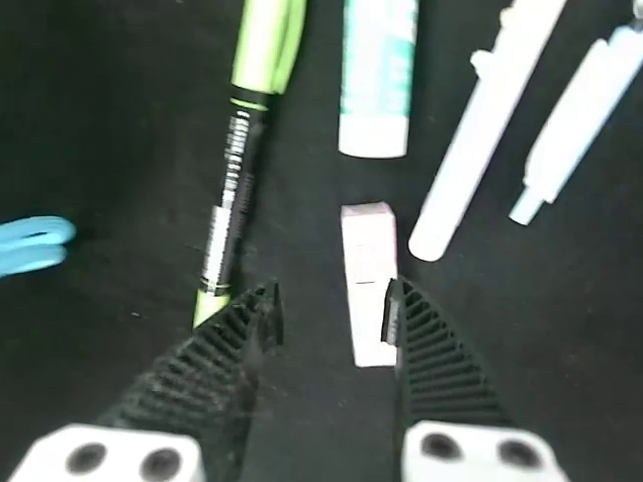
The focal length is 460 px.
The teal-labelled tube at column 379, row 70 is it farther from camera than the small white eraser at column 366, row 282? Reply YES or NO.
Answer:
NO
